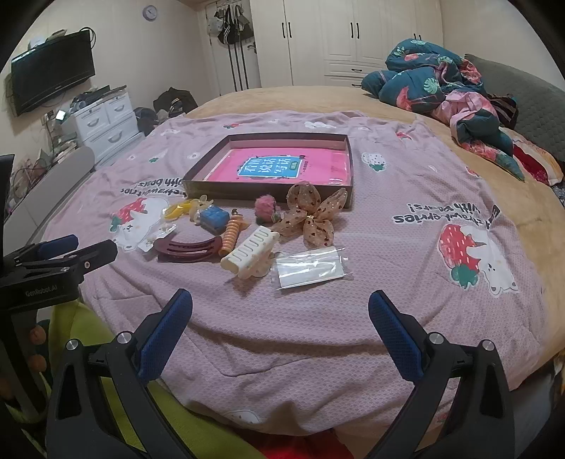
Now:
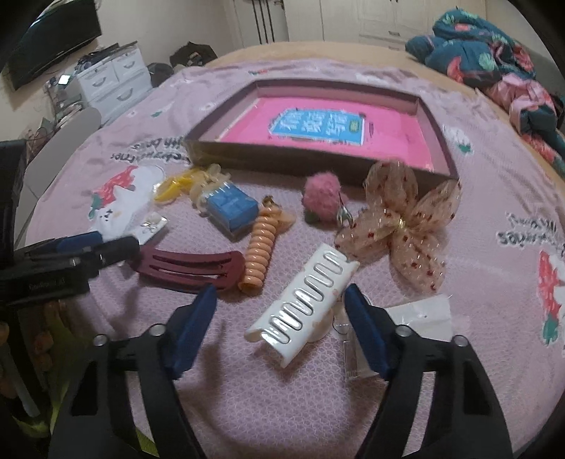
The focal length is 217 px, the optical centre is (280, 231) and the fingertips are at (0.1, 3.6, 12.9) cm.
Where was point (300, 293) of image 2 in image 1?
[247, 244]
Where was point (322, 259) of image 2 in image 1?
[258, 231]
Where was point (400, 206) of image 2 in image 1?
[309, 207]
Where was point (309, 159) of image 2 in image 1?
[259, 189]
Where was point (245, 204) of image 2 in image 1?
[222, 214]
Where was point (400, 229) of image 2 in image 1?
[307, 219]
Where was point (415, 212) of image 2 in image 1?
[317, 209]
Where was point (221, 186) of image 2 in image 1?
[208, 207]
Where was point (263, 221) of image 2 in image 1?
[232, 222]
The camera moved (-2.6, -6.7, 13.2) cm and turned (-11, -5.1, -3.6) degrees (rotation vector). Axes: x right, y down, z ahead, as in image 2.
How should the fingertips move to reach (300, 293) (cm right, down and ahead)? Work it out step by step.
Same point in image 1: (247, 244)
Lens distortion: small
Corrected for the turn = (247, 244) rotated by (11, 5.1, 3.6) degrees = (267, 201)
Disparity in y = 201 - 293 = -92 px
Pixels from centre = 201 - 231 = -30 px
Depth = (focal length * move down - pixels from centre * move ahead) / disparity = (217 * (-6.7) - (-30) * 13.2) / (-92) = (-1453.9 - (-396)) / (-92) = -1057.9 / (-92) = 11.5 cm
Right of the camera = (x - centre x) * depth / focal length = (300 - 280) * 11.5 / 217 = 1.1 cm
Down from the camera = (y - centre y) * depth / focal length = (293 - 231) * 11.5 / 217 = 3.3 cm
Offset = (right, down, depth) - fingertips = (1.1, 3.3, 11.5) - (0.1, 3.6, 12.9) = (1.0, -0.3, -1.4) cm
Between the fingers? yes
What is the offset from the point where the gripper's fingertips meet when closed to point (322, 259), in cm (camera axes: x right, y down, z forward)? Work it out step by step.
Same point in image 1: (258, 231)
Lens distortion: small
Corrected for the turn = (258, 231) rotated by (11, 5.1, 3.6) degrees = (279, 188)
Disparity in y = 188 - 259 = -71 px
Pixels from centre = 188 - 231 = -43 px
Depth = (focal length * move down - pixels from centre * move ahead) / disparity = (217 * (-6.7) - (-43) * 13.2) / (-71) = (-1453.9 - (-567.6)) / (-71) = -886.3 / (-71) = 12.5 cm
Right of the camera = (x - centre x) * depth / focal length = (322 - 280) * 12.5 / 217 = 2.4 cm
Down from the camera = (y - centre y) * depth / focal length = (259 - 231) * 12.5 / 217 = 1.6 cm
Offset = (right, down, depth) - fingertips = (2.4, 1.6, 12.5) - (0.1, 3.6, 12.9) = (2.3, -2.0, -0.4) cm
Between the fingers? no
